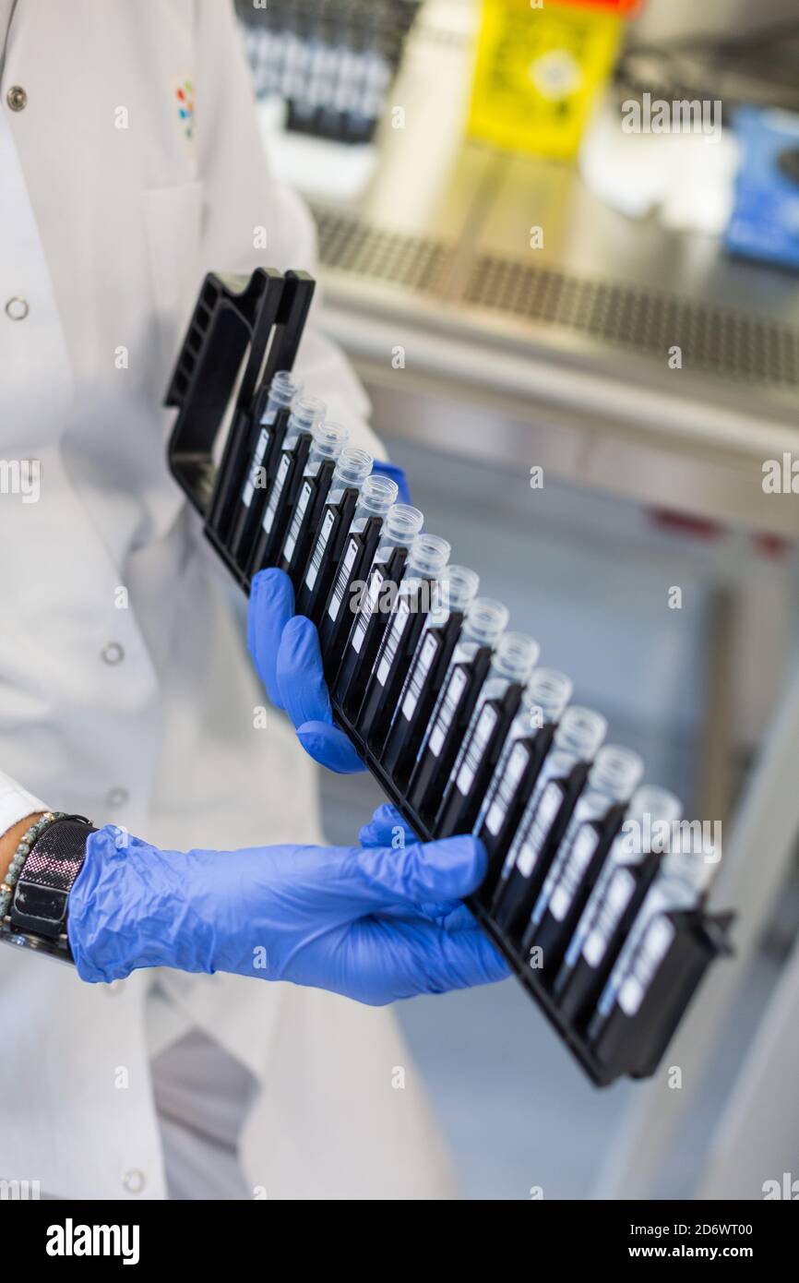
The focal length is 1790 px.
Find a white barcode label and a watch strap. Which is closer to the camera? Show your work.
White barcode label: at (540, 829), depth: about 70.3 cm
Watch strap: at (50, 877), depth: about 79.5 cm
Compare the depths: 70.3 < 79.5
Answer: white barcode label
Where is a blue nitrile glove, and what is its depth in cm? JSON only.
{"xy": [283, 914], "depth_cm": 75.7}
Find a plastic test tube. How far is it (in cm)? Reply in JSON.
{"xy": [518, 769], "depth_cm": 70.8}
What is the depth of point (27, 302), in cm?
84.3
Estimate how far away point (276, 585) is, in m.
0.82
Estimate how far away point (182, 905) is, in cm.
77.4
